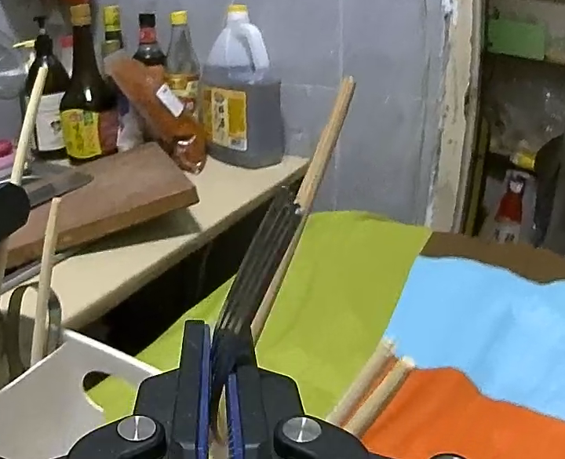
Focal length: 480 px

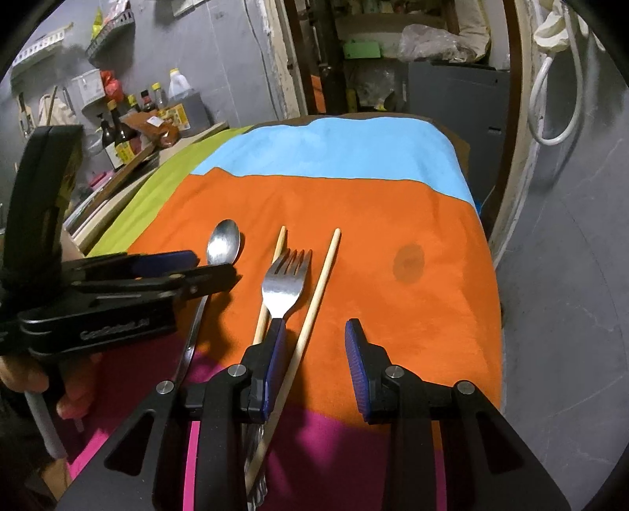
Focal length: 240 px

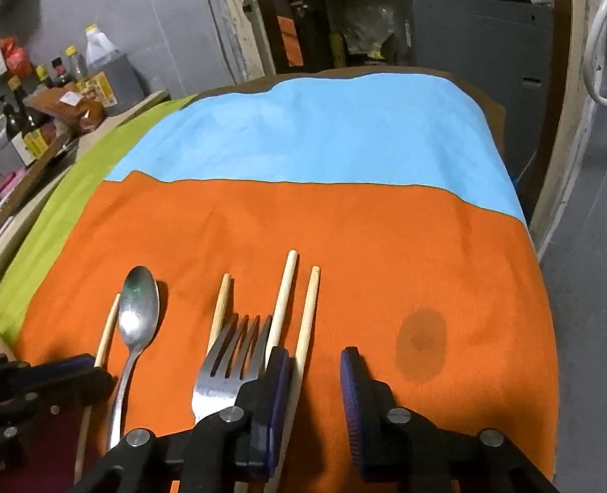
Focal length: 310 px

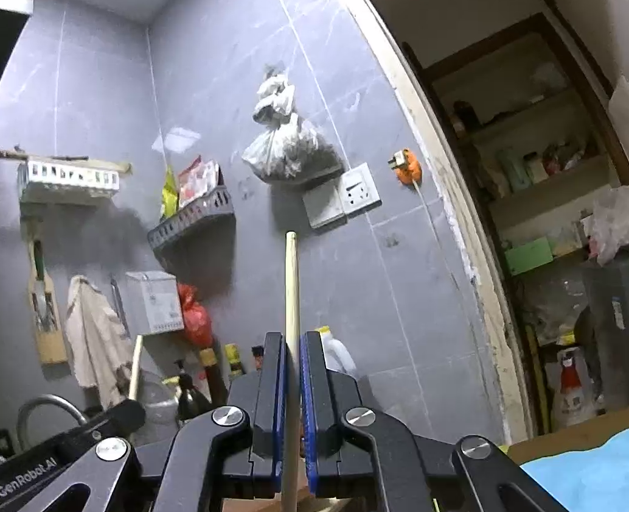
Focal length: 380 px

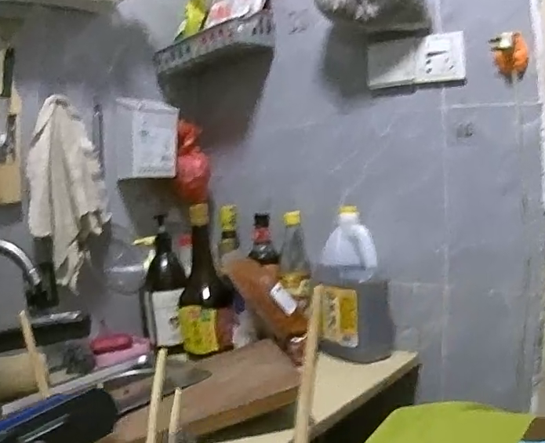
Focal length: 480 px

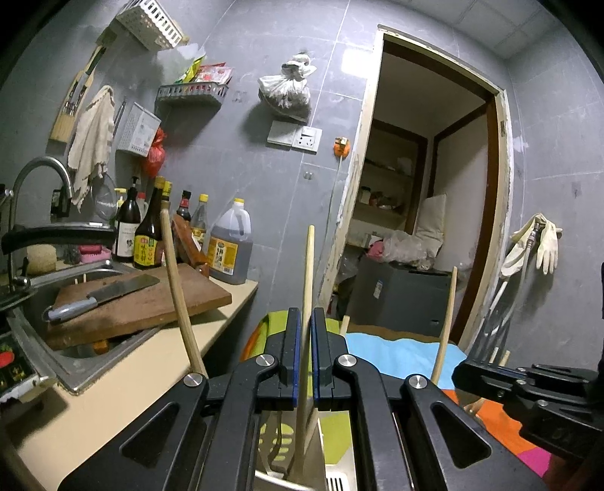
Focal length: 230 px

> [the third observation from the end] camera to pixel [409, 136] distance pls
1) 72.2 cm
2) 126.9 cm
1)
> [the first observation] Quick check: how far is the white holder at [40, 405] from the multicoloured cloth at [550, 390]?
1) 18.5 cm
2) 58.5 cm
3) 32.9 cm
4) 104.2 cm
3)
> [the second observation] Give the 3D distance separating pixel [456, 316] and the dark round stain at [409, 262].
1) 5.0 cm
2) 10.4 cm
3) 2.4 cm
1)
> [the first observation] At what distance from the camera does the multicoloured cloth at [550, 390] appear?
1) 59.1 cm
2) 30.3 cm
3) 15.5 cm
2)
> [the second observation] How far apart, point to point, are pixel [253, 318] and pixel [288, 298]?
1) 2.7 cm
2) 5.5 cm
1)
